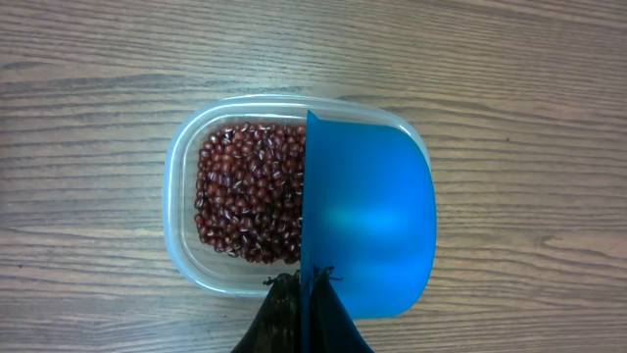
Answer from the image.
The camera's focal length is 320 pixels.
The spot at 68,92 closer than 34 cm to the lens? yes
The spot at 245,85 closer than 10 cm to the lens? no
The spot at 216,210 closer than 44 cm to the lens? yes
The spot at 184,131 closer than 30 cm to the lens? yes
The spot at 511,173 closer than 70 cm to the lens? yes
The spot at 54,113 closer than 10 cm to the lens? no
